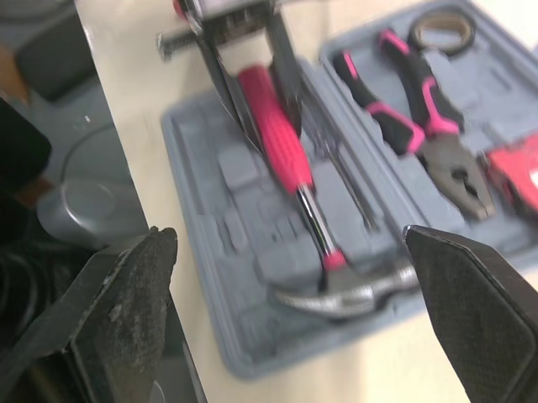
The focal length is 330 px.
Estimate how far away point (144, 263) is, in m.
0.076
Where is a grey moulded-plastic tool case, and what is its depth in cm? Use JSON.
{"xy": [250, 243], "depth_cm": 20.2}
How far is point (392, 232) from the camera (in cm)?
18.7
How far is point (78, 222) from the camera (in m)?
0.376
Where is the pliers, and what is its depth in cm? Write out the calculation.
Location: (430, 136)
Edge pixels: (393, 149), (454, 107)
Apparent size = sqrt((454 - 393)**2 + (149 - 107)**2) = 74 px
Real size ~ 4.8 cm
Distance = focal length * real size / apparent size = 330 * 4.8 / 74 = 21.4 cm
